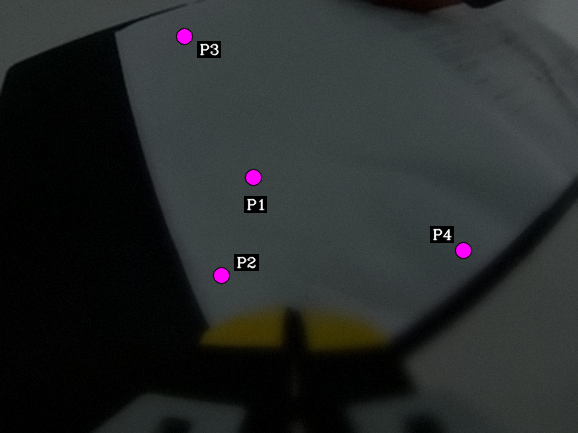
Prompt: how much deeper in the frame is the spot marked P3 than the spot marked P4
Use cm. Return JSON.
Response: {"result_cm": 10.0}

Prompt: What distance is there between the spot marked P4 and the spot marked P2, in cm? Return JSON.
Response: {"result_cm": 9.9}

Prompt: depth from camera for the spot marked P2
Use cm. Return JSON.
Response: {"result_cm": 13.8}

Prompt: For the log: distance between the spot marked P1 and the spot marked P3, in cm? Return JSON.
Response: {"result_cm": 15.2}

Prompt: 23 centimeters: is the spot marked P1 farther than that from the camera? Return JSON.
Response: {"result": false}

